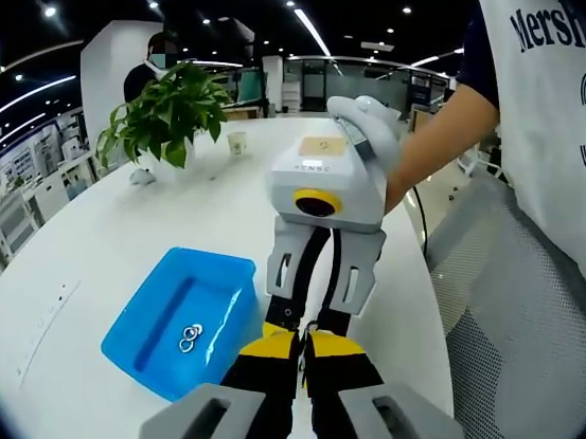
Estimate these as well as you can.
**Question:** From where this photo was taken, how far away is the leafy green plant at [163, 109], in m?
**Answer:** 0.399 m

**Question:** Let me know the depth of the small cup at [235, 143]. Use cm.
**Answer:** 70.5 cm

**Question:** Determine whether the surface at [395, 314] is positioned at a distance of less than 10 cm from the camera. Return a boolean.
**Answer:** false

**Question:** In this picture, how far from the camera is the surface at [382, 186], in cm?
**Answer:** 12.7 cm

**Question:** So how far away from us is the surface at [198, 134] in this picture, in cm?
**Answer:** 124.7 cm

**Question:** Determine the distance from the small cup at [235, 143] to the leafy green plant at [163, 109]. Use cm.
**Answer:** 32.1 cm

